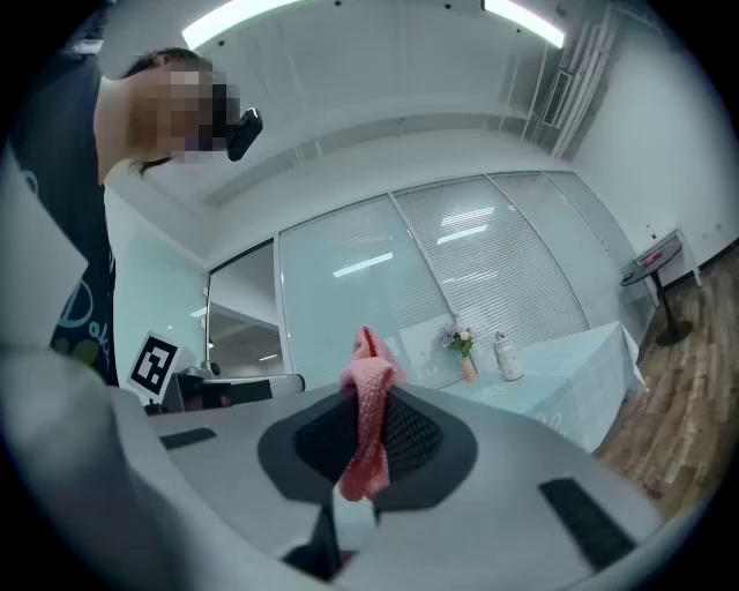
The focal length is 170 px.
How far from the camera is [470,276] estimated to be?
1.099 m

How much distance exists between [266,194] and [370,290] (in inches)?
72.82

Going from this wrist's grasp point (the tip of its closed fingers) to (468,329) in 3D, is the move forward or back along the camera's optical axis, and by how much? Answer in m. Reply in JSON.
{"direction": "forward", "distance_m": 0.712}

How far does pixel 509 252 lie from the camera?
1125mm

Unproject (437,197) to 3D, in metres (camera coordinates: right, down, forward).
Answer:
(0.589, -0.884, 1.410)

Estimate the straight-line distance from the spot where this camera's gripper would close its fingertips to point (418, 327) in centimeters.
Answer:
97.7

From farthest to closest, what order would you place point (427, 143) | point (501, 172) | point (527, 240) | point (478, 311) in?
1. point (427, 143)
2. point (501, 172)
3. point (527, 240)
4. point (478, 311)

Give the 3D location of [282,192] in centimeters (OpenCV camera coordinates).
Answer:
(-104.1, -118.8, 170.7)

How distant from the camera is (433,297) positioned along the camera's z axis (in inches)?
42.64

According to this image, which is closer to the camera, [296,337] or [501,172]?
[296,337]

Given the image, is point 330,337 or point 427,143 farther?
point 427,143

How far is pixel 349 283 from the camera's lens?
1189 millimetres

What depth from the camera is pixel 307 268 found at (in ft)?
4.192

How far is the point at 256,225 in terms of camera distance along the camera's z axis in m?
1.549

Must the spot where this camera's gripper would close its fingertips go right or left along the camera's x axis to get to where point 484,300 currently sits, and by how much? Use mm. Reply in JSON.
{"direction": "right", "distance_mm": 744}

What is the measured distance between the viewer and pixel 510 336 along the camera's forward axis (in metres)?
0.917

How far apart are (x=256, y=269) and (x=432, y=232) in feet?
5.364

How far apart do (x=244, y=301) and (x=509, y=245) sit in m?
2.431

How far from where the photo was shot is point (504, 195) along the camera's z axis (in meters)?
1.342

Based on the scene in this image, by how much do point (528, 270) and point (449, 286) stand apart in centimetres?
68.3

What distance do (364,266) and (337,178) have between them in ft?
3.856

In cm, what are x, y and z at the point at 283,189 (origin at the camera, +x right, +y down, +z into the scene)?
(-103.8, -122.8, 172.0)

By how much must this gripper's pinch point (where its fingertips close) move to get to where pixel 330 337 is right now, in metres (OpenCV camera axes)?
(-0.256, 0.219, 0.959)

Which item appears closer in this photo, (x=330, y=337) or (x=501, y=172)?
(x=330, y=337)

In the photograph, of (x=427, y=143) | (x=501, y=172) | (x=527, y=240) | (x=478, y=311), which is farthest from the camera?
(x=427, y=143)

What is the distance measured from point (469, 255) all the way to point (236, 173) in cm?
284.5

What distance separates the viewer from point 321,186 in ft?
5.336
